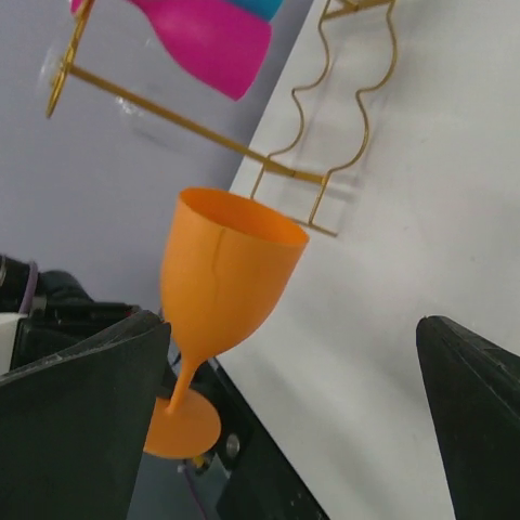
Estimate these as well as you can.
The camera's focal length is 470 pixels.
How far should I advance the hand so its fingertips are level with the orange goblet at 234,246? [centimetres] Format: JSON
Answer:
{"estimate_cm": 9}
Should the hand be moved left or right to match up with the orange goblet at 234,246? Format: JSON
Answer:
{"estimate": "left"}
